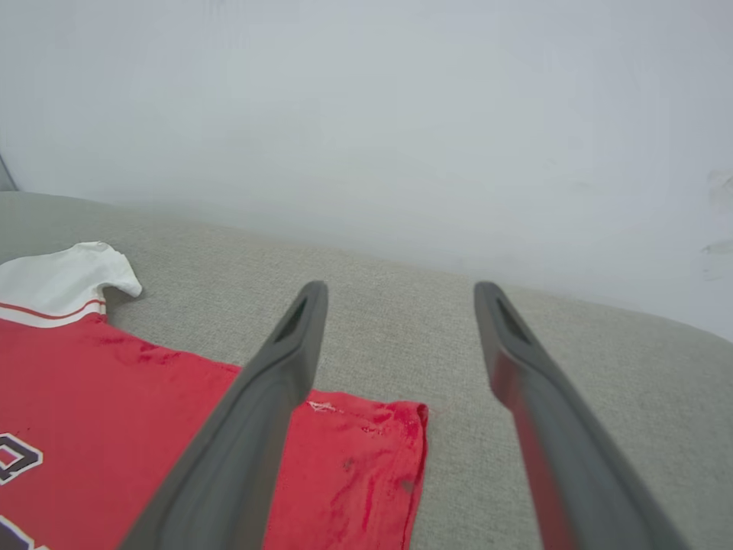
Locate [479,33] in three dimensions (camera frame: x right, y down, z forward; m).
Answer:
(0.138, -0.297, 0.438)

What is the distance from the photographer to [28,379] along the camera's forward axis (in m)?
0.279

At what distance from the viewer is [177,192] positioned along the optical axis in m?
0.740

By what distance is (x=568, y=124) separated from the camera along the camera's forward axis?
0.455m

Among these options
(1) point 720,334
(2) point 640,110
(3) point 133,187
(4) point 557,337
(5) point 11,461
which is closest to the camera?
(5) point 11,461

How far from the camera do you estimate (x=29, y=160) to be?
857 millimetres

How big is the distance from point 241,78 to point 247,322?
426 millimetres

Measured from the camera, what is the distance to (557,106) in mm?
448

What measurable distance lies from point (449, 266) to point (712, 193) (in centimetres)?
36.9

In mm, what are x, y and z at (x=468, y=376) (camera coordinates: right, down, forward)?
(81, 81, 292)

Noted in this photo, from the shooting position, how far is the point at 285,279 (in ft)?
1.295

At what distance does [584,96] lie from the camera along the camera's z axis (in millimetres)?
432

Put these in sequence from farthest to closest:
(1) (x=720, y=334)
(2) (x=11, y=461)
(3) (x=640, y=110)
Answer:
(1) (x=720, y=334)
(3) (x=640, y=110)
(2) (x=11, y=461)

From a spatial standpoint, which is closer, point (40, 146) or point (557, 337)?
point (557, 337)

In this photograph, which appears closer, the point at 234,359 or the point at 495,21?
the point at 234,359

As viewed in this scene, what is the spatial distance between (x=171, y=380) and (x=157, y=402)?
1.9 centimetres

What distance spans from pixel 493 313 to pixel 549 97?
0.470m

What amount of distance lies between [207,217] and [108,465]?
0.585 m

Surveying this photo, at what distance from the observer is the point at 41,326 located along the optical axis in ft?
1.061

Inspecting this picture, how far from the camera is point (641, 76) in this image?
0.400 meters

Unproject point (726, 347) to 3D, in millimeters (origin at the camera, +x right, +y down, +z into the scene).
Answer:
(376, 76, 352)

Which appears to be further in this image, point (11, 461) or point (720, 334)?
point (720, 334)

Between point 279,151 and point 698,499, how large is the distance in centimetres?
63.8
